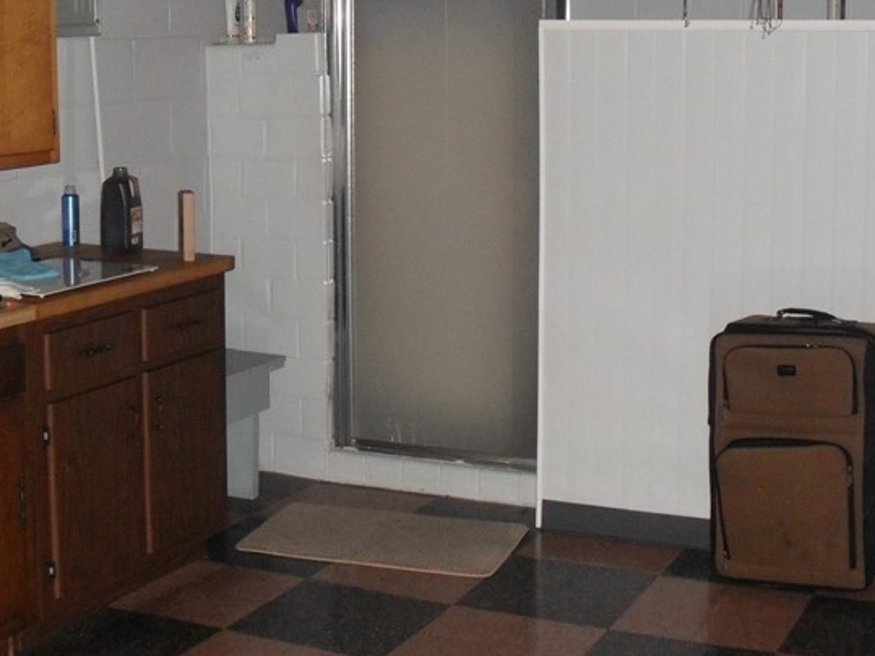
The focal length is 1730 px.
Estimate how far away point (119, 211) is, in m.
5.210
